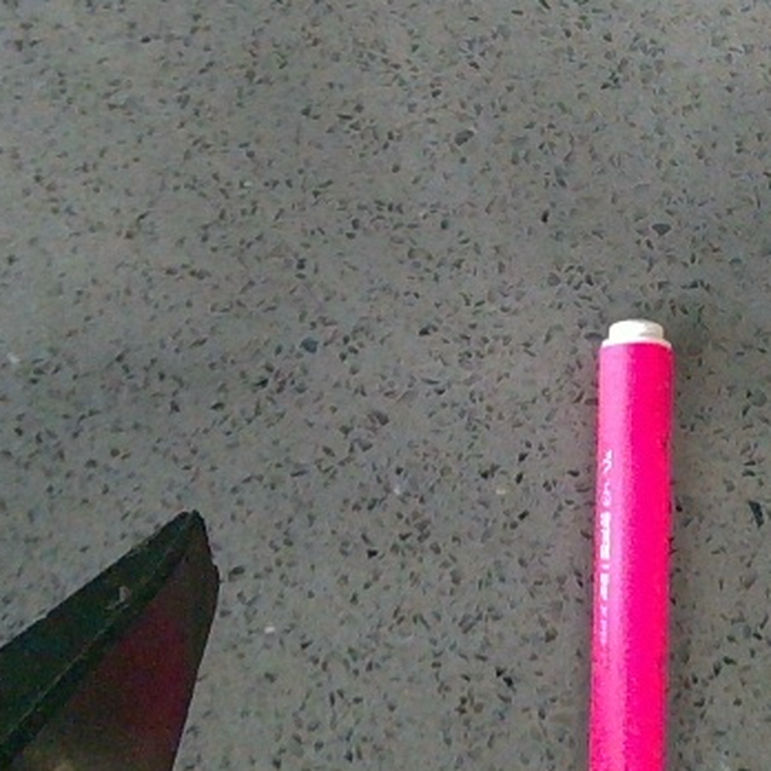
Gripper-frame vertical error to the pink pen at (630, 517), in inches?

1.9 down

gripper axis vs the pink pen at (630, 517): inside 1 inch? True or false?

false

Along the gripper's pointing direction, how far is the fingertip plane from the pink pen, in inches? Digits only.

2.4

